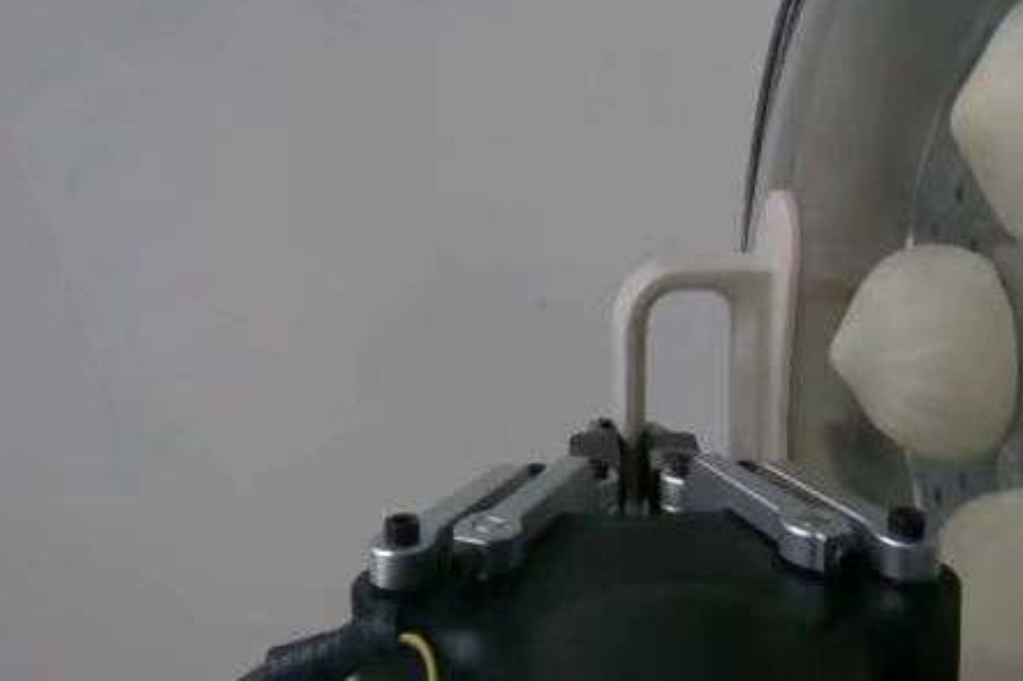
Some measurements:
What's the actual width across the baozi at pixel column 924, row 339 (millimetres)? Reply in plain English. That'd be about 66 mm.
